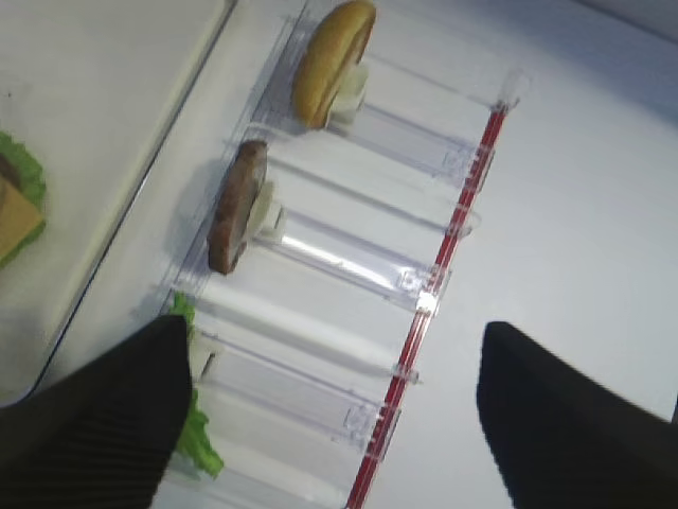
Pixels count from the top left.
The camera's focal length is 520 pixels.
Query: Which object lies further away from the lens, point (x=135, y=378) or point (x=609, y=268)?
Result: point (x=609, y=268)
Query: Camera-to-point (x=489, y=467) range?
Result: approximately 373 mm
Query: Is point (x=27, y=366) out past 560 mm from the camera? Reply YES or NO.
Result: NO
